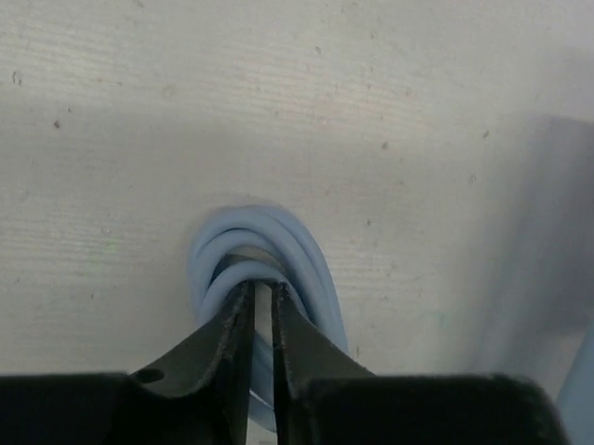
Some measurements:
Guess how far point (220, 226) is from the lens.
That's 0.154m.
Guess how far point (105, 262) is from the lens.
That's 0.151m.
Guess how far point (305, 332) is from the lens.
That's 0.102m.
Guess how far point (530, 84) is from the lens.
That's 0.170m.
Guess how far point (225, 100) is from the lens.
That's 0.148m.
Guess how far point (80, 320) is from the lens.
That's 0.153m.
